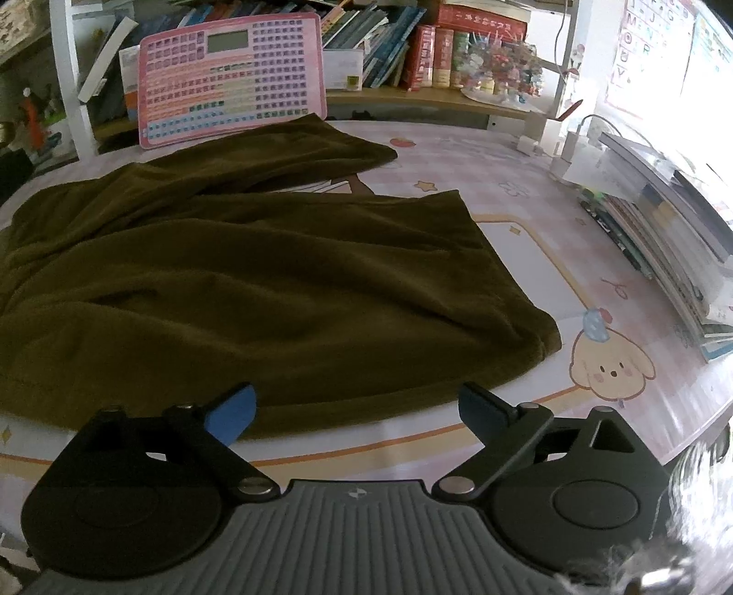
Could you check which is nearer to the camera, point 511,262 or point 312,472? point 312,472
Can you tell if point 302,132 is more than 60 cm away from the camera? no
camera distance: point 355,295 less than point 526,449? no
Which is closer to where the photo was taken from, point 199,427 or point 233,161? point 199,427
